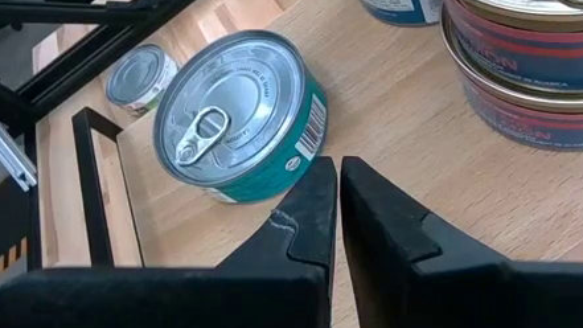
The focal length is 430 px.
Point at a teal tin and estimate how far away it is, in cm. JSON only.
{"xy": [239, 135], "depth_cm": 19.9}
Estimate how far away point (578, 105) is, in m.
0.134
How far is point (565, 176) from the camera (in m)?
0.162
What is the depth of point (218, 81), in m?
0.222
